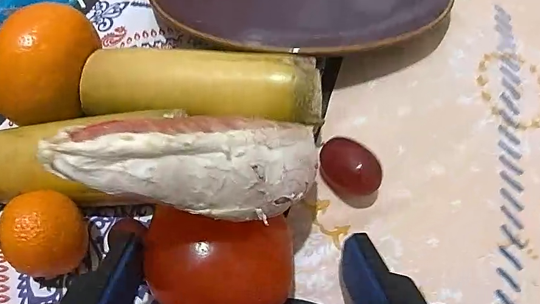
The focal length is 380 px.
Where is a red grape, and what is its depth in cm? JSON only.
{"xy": [349, 167], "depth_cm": 14.0}
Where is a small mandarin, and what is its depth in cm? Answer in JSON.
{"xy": [42, 231], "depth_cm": 12.0}
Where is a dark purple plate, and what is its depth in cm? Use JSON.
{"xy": [330, 1], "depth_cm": 21.1}
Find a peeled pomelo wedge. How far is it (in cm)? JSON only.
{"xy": [184, 169], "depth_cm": 8.4}
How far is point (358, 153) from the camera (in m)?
0.141
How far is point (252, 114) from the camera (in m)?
0.151
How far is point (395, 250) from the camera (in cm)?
13.2
